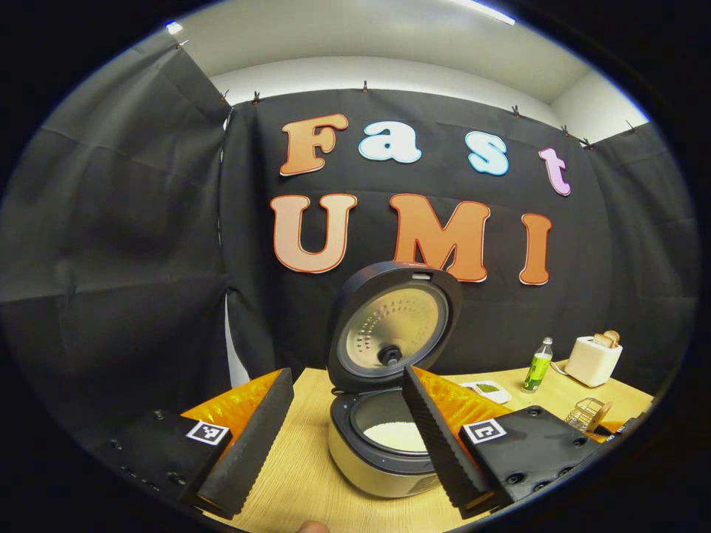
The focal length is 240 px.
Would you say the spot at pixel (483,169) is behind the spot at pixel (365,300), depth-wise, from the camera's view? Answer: yes
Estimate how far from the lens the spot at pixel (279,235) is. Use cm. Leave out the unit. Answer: 82.8
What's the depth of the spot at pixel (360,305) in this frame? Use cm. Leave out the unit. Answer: 30.7
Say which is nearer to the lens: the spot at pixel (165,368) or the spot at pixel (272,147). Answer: spot at pixel (165,368)
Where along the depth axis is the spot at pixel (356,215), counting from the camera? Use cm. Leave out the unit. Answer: 77.9
